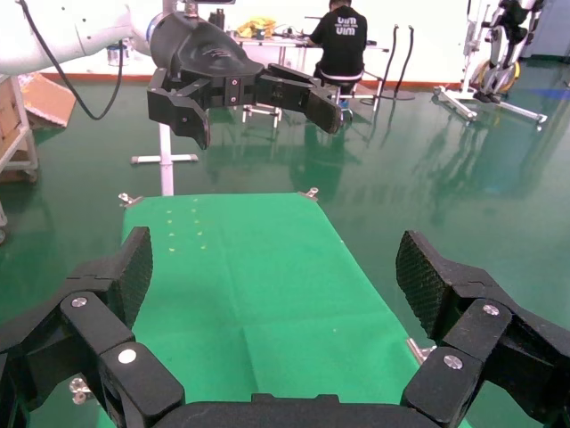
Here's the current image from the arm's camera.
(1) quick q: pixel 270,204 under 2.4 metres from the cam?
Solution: yes
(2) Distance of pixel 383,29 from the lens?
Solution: 4.67 metres
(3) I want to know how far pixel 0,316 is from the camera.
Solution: 1.48 metres
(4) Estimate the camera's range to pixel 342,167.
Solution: 3.21 metres
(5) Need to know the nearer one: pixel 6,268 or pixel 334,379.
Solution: pixel 334,379
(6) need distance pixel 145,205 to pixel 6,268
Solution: 1.07 metres
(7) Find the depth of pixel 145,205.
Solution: 1.18 metres
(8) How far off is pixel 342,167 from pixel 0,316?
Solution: 2.50 metres
